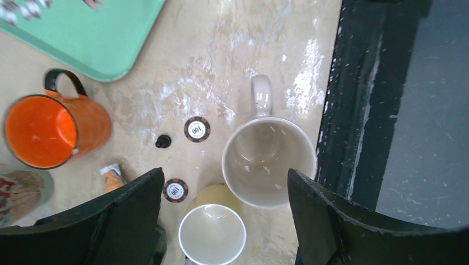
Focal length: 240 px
Prompt: Say whether the orange mug at pixel (47, 130) is less than 0.17 metres from the pincer tips. Reply YES or NO.
Response: NO.

